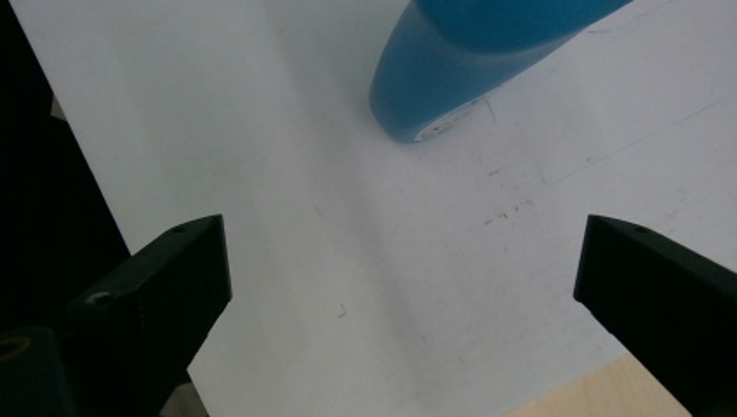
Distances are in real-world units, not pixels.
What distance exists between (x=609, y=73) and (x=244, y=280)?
263mm

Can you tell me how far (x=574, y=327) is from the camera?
23.8 centimetres

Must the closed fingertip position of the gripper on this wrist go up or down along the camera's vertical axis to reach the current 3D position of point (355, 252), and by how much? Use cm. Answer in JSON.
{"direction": "down", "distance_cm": 2.1}

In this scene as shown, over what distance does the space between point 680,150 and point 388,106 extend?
0.661 ft

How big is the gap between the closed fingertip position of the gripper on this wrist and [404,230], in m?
0.121

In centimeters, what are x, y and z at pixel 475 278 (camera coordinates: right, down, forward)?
(6.7, 4.4, 23.4)

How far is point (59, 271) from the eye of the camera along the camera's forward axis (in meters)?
0.247

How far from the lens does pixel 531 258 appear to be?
23.6 centimetres

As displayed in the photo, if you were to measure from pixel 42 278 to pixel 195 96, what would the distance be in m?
0.158

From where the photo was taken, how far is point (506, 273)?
23.5cm

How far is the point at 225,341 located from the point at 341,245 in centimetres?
9.1

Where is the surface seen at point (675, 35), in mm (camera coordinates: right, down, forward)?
(197, -110, 240)

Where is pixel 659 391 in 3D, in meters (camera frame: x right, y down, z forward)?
(0.188, 0.119, 0.242)

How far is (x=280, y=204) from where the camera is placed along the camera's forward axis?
23.0 cm

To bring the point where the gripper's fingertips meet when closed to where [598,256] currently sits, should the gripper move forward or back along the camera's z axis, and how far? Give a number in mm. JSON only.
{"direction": "back", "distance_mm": 22}

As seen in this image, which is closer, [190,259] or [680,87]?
[190,259]

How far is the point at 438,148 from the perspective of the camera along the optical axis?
0.234m

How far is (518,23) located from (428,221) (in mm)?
157

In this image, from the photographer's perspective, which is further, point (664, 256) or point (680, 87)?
point (680, 87)

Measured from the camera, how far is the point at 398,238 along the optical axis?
9.16 inches

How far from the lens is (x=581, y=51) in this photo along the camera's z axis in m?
0.238

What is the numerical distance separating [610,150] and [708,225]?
0.081 m

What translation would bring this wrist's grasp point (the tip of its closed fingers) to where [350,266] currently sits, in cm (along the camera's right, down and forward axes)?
(-2.0, 2.9, 11.9)

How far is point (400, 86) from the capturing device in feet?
0.488

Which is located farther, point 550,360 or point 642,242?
point 550,360
